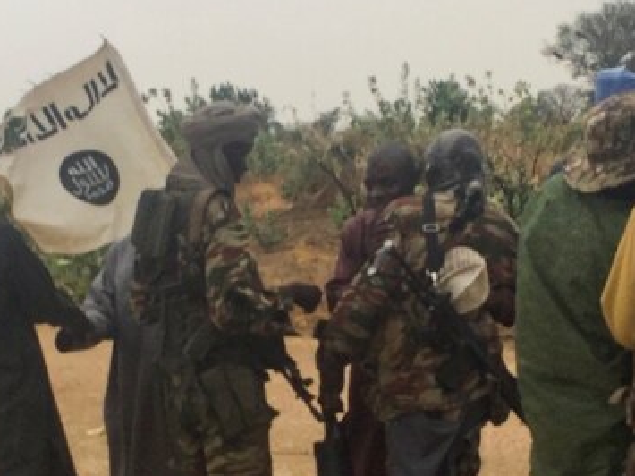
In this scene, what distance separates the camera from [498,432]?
8.64 meters

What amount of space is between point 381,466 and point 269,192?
16.8m

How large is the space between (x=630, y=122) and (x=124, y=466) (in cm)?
262

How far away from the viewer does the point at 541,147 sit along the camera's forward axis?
53.1 ft

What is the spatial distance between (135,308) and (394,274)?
962 millimetres

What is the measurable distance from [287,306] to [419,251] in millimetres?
494

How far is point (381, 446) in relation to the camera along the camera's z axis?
207 inches

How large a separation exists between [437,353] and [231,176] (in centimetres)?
91

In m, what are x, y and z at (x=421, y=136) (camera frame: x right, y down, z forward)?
(1.24, -1.21, 18.40)

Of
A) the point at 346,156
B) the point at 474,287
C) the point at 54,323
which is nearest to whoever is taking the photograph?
the point at 474,287

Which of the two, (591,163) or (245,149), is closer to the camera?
(591,163)

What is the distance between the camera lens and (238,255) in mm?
4819

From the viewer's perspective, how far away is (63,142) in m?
6.42

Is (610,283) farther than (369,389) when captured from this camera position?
No

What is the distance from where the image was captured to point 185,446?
4972mm

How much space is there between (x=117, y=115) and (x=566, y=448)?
300cm

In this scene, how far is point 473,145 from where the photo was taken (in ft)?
15.9

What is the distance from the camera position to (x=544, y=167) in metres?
16.3

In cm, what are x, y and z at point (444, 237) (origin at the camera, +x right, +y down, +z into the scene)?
(39, 0, 473)

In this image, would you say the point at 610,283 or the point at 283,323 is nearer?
the point at 610,283

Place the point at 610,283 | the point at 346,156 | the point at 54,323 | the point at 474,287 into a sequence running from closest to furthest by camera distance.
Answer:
1. the point at 610,283
2. the point at 474,287
3. the point at 54,323
4. the point at 346,156

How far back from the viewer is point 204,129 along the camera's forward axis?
497 centimetres

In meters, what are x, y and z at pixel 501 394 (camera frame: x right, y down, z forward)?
(0.58, 0.50, 4.82)
